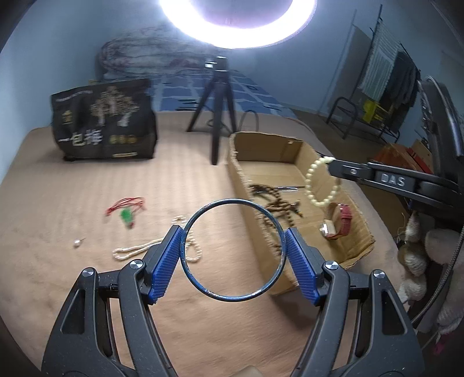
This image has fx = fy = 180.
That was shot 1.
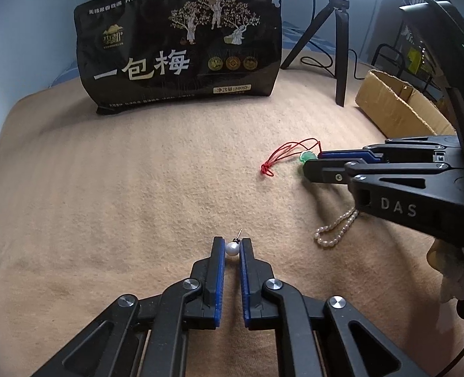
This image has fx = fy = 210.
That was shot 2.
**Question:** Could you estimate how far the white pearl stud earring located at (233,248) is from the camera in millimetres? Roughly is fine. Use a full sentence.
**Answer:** The depth of the white pearl stud earring located at (233,248) is 123 millimetres.

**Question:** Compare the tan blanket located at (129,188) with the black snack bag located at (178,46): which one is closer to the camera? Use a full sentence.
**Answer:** Of the two, the tan blanket located at (129,188) and the black snack bag located at (178,46), the one nearest the camera is the tan blanket.

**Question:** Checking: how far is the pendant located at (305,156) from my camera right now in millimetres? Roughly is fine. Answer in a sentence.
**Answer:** The camera's distance to the pendant located at (305,156) comes out to 169 millimetres.

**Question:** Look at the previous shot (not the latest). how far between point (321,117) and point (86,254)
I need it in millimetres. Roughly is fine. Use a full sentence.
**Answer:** The direct distance between point (321,117) and point (86,254) works out to 2267 millimetres.

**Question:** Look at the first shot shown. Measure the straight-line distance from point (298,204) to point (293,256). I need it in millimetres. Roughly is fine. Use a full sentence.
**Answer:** Point (293,256) lies at a distance from point (298,204) of about 213 millimetres.

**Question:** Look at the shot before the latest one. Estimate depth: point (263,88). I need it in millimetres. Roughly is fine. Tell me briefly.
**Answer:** The camera's distance to point (263,88) comes out to 1575 millimetres.

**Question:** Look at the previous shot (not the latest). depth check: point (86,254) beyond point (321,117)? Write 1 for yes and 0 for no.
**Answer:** 0

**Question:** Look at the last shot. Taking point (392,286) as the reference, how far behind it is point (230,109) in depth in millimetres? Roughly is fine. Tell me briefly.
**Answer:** The extra depth of point (230,109) over point (392,286) is 109 millimetres.

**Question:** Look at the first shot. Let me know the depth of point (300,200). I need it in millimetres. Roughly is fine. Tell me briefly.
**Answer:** In camera coordinates, point (300,200) has a depth of 300 millimetres.

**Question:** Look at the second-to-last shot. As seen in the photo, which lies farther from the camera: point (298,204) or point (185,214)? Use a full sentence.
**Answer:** Measured from the camera, the farther of point (298,204) and point (185,214) is point (298,204).

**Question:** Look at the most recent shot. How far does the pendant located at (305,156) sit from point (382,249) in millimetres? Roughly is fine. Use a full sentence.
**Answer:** The segment joining point (382,249) and the pendant located at (305,156) has a length of 104 millimetres.

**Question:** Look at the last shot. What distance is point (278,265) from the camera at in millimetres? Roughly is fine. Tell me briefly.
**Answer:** Point (278,265) appears at a camera distance of 123 millimetres.

